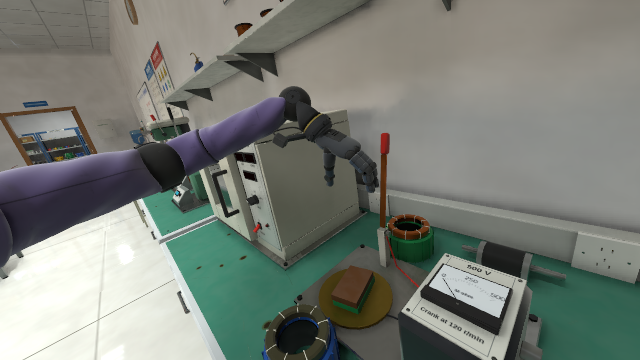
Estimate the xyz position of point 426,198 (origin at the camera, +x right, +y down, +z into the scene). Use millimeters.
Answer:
(354, 61, 760)

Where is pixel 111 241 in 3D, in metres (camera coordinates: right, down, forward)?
(-2.701, 0.797, 2.963)

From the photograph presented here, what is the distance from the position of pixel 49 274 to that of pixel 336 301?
3.58m

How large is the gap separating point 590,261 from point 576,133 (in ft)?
0.91

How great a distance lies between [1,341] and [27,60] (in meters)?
6.49

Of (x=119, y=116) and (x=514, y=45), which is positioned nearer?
(x=514, y=45)

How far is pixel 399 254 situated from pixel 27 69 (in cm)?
835.9

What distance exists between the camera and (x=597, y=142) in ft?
1.56

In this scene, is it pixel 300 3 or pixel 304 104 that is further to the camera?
pixel 300 3

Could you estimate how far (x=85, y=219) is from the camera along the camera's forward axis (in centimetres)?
29.4

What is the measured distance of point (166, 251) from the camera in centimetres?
89.8

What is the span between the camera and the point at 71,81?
5.45 meters

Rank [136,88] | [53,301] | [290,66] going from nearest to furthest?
[290,66] → [53,301] → [136,88]

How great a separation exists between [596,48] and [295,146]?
2.162 ft

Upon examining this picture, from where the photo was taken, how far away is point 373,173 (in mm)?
437

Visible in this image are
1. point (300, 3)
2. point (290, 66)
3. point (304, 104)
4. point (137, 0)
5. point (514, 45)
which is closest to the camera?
point (304, 104)

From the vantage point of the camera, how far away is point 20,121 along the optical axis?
7.21 metres

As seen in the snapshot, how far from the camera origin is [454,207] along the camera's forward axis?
680 millimetres

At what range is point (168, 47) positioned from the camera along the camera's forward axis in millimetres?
2331

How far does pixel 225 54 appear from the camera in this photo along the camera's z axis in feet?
3.37

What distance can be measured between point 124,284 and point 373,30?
8.929 ft

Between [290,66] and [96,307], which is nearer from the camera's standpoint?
[290,66]

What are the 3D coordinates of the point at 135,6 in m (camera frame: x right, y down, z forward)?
(-2.197, -2.066, 2.724)
